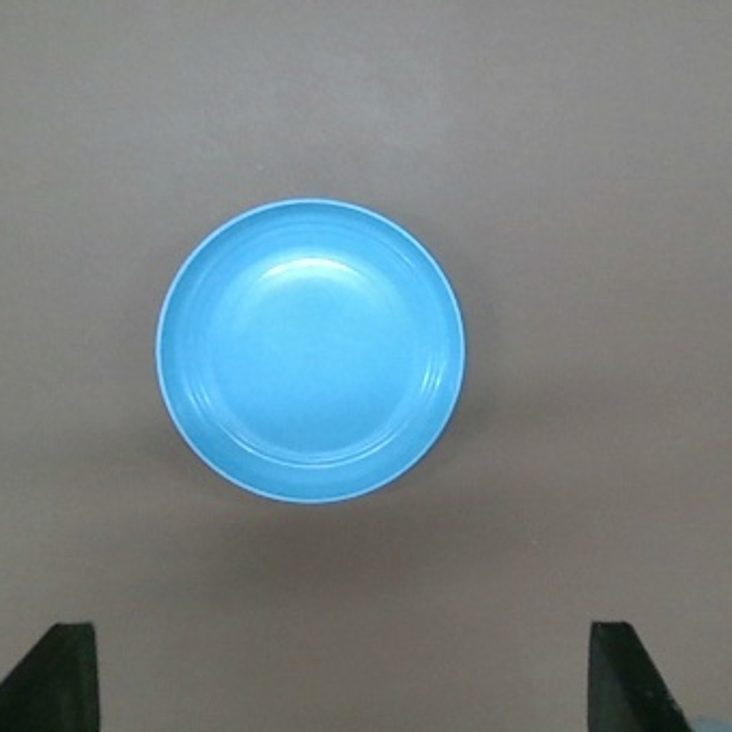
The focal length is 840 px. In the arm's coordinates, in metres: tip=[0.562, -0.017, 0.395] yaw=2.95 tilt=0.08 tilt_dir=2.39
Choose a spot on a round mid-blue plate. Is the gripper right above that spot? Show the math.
Round mid-blue plate: pixel (313, 326)
Going straight down, the gripper lands at: (345, 344)
Offset right in the image: about -0.022 m
Offset up in the image: about 0.013 m
Image right, in the arm's axes = (cos(yaw), sin(yaw)) = (cos(2.95), sin(2.95)) = (-0.982, 0.190)
Image up, in the arm's axes = (-sin(yaw), cos(yaw)) = (-0.190, -0.982)
Move = offset right * image right + offset up * image up = -0.022 * (-0.982, 0.190) + 0.013 * (-0.190, -0.982) = (0.019, -0.017) m
Target = tip + move = (0.562, -0.017) + (0.019, -0.017) = (0.581, -0.034) m
Length of the move = sqrt(0.019^2 + (-0.017)^2) = 0.025 m
Lined up (within 0.02 m)? 0.025 >= 0.02, so no
